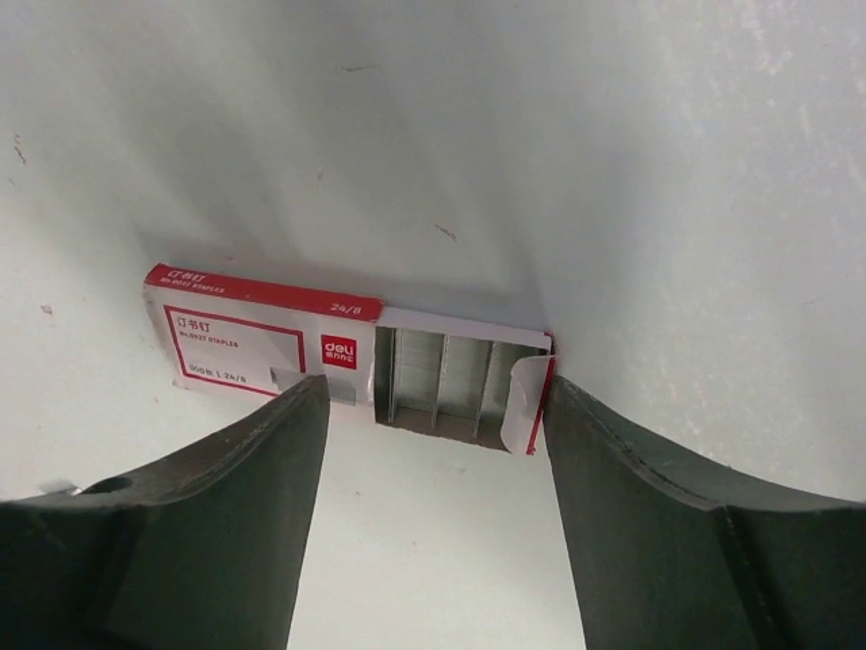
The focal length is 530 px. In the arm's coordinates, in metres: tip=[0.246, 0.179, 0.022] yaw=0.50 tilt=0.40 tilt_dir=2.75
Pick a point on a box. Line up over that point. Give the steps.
Box: pixel (403, 369)
Spot straight below the gripper: (434, 388)
Gap right in the image ≈ -0.008 m
Gap up in the image ≈ 0.006 m
Image right, in the arm's axes = (cos(yaw), sin(yaw)) = (cos(0.50), sin(0.50)) = (0.878, 0.479)
Image up, in the arm's axes = (-sin(yaw), cos(yaw)) = (-0.479, 0.878)
Move = gap right * image right + gap up * image up = -0.008 * (0.878, 0.479) + 0.006 * (-0.479, 0.878) = (-0.010, 0.001) m
Target = tip + move = (0.246, 0.179) + (-0.010, 0.001) = (0.236, 0.180) m
Length of the move = sqrt((-0.010)^2 + 0.001^2) = 0.010 m
Lined up to begin with (within 0.02 m)? 0.010 < 0.02, so yes
